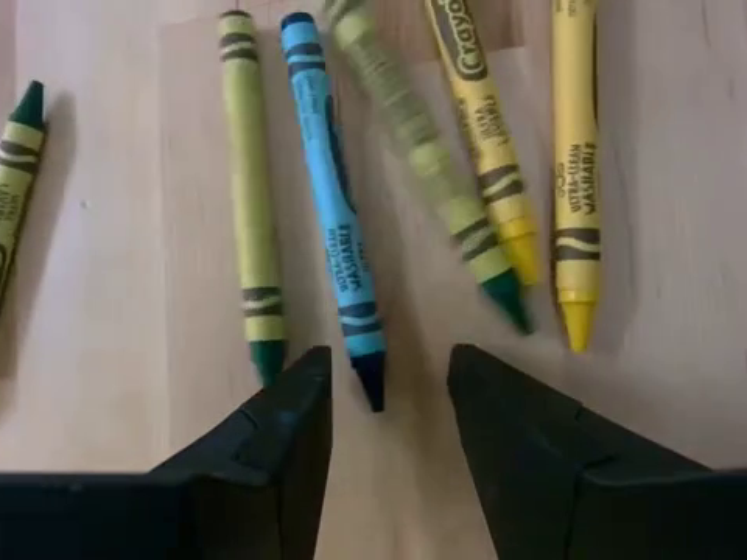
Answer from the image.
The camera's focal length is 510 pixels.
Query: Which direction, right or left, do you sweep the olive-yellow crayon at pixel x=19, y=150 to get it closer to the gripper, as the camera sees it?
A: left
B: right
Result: B
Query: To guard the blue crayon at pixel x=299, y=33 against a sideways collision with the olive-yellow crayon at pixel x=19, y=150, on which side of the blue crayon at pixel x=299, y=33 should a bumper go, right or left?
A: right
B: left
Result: B
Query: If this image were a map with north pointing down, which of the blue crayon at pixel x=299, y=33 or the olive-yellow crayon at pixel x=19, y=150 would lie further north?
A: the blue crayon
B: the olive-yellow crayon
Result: B
